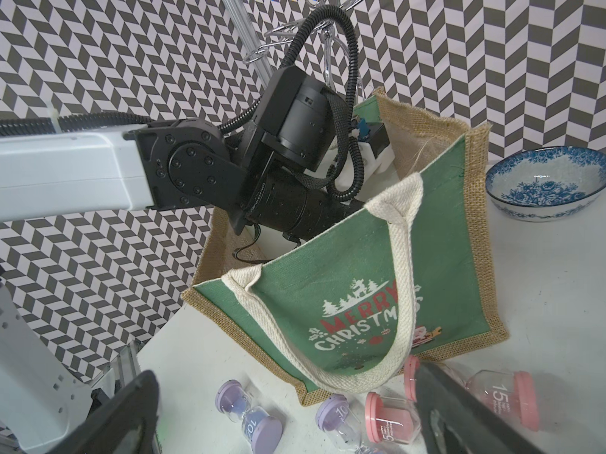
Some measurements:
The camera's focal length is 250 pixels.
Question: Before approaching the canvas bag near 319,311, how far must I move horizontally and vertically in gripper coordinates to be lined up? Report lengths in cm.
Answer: You'd move 4.1 cm right and 6.6 cm down.

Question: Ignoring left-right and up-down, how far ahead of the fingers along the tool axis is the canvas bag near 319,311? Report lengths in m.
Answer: Something like 0.110 m.

